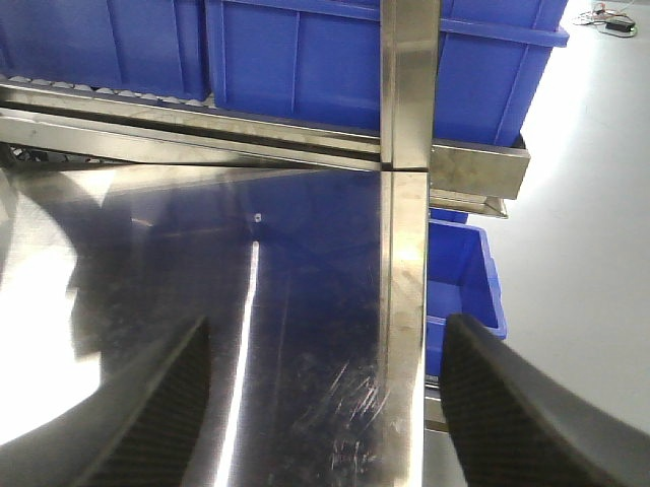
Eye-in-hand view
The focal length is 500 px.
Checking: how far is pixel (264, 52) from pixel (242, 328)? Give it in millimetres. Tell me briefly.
~388 millimetres
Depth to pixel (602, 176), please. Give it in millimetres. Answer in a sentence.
That's 2203 millimetres.
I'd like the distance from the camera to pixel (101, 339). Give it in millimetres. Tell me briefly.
416 millimetres or so.
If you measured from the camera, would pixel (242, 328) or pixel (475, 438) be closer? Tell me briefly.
Pixel (475, 438), I think.
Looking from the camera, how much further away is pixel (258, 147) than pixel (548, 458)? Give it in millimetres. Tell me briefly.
About 601 millimetres further away.
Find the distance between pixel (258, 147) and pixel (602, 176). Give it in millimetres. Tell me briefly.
Looks like 2015 millimetres.
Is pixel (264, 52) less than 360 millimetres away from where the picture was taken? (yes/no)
no
